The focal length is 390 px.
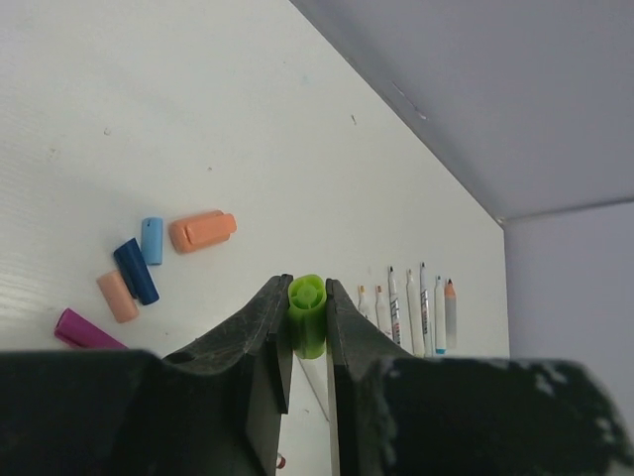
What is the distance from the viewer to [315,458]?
1.106ft

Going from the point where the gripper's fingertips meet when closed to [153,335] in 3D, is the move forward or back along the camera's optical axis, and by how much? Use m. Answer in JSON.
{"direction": "forward", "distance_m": 0.097}

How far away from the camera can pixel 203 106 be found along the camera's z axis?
0.303m

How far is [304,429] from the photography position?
332 millimetres

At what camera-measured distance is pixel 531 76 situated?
0.518 m

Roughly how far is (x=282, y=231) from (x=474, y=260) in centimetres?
47.9

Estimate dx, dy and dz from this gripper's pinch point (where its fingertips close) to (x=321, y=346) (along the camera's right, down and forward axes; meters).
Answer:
(0.005, 0.020, -0.016)

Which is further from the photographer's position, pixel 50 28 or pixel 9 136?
pixel 50 28

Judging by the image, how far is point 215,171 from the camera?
0.302m

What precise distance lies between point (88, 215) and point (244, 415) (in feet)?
0.698

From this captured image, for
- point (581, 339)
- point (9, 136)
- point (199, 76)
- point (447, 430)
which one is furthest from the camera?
point (581, 339)

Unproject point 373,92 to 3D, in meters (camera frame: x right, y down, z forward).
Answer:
(0.070, -0.198, 0.513)

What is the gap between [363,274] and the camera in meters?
0.431

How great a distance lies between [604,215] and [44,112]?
3.114 feet

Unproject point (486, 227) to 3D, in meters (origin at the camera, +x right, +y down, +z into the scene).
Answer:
(0.339, -0.029, 0.790)

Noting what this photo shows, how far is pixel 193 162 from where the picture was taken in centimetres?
28.8

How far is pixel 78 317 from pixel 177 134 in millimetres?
143

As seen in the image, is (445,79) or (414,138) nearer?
(445,79)

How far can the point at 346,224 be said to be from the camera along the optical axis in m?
0.422

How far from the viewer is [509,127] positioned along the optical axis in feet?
2.036

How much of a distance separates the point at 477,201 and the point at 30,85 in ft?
2.597

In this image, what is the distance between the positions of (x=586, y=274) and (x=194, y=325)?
0.817m

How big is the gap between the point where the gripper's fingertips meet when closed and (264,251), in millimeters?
184

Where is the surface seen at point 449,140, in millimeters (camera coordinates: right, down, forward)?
(222, -176, 671)

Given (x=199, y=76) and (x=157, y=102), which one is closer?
(x=157, y=102)

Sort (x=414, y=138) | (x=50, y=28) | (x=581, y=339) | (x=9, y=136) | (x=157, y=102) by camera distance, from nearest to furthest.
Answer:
(x=9, y=136) → (x=50, y=28) → (x=157, y=102) → (x=414, y=138) → (x=581, y=339)

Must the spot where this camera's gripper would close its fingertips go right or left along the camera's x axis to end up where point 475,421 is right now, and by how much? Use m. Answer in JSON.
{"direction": "right", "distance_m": 0.017}
